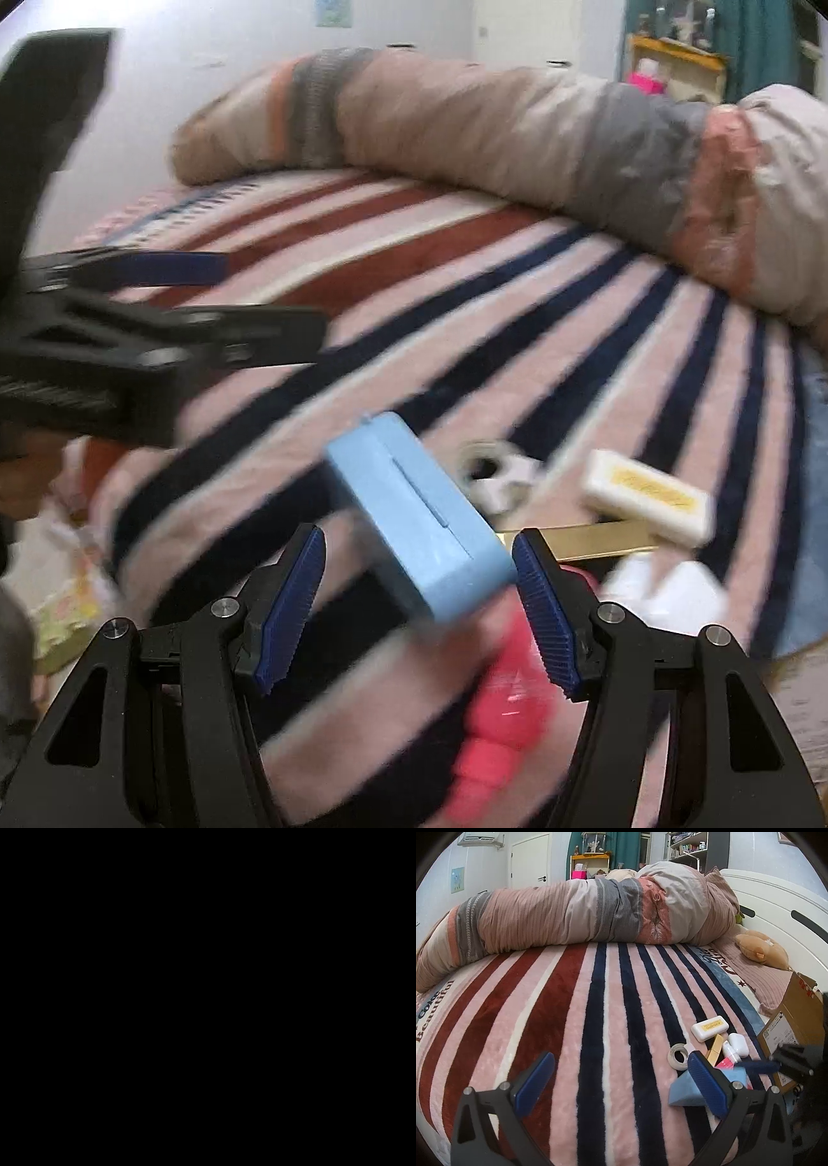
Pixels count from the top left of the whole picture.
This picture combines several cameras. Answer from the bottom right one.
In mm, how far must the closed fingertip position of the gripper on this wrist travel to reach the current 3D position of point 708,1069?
73

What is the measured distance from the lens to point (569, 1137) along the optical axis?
0.418 feet

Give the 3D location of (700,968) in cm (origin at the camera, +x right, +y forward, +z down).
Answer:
(25.7, 45.8, -12.2)

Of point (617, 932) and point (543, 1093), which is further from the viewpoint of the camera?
point (617, 932)

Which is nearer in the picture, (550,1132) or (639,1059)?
(550,1132)

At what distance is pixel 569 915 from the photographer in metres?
0.41

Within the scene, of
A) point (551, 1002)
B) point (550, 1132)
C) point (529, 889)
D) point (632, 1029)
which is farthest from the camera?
point (529, 889)

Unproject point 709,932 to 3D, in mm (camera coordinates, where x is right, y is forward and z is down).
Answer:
(361, 524, -304)

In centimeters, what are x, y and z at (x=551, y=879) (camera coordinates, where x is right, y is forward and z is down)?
(-125.3, 193.5, -226.8)

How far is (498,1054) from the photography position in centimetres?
18.8

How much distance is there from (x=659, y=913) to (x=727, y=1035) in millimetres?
443

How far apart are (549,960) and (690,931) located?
1.668 feet

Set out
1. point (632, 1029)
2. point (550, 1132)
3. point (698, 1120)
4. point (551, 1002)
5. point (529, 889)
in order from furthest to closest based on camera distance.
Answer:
point (529, 889) > point (551, 1002) > point (632, 1029) > point (698, 1120) > point (550, 1132)

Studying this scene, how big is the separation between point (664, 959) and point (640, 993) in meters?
0.21

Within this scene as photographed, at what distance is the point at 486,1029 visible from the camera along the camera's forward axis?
8.45 inches

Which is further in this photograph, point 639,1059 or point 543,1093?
point 639,1059

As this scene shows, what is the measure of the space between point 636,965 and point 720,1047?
30.9cm

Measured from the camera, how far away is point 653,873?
0.43m

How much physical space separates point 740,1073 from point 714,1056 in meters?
0.09

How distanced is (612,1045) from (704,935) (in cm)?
58.9

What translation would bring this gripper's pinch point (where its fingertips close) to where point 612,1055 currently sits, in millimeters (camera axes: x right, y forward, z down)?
(-12, 89, 37)

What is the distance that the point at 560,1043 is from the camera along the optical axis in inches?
8.88

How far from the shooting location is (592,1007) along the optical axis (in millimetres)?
291

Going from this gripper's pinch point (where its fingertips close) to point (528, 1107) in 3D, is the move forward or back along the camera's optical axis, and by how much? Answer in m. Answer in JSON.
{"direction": "back", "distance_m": 0.069}

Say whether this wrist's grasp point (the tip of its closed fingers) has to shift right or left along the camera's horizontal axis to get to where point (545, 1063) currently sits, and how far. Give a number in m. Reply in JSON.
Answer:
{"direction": "left", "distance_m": 0.052}

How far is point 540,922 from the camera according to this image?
0.39 meters

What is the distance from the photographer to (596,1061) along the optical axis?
21.0 cm
